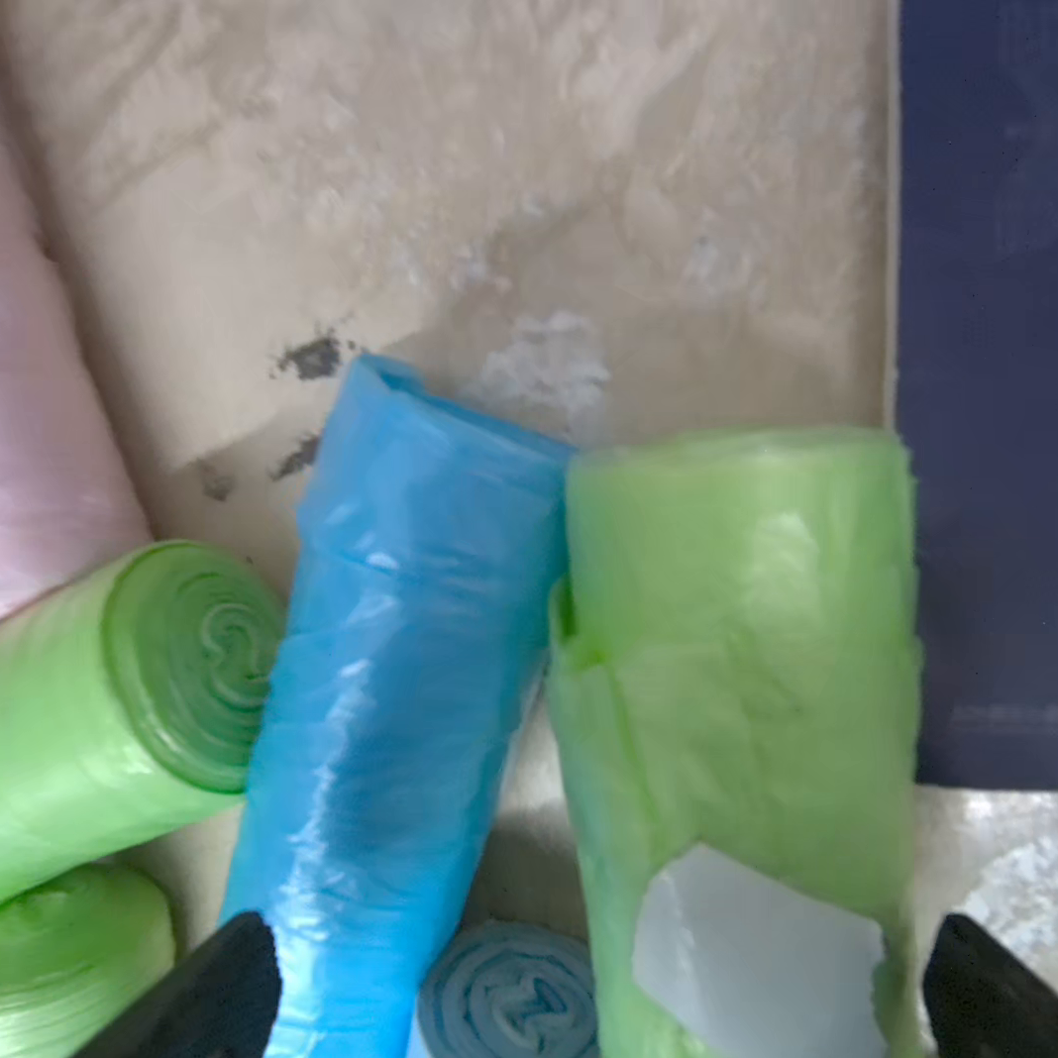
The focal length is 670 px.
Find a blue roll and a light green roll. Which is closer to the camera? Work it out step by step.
Blue roll: at (431, 530), depth ≈ 10.9 cm
Light green roll: at (9, 993), depth ≈ 14.4 cm
Comparison: 10.9 < 14.4
Closer: blue roll
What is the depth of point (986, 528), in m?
0.111
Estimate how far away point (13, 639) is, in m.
0.127
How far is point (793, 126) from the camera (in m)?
0.119
